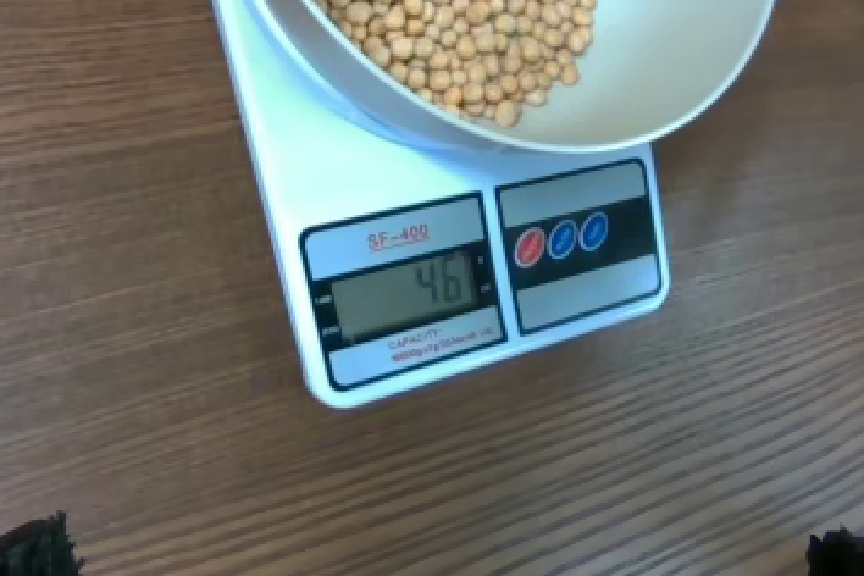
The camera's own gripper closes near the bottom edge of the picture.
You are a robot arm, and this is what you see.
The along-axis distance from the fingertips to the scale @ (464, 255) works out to 7 inches.
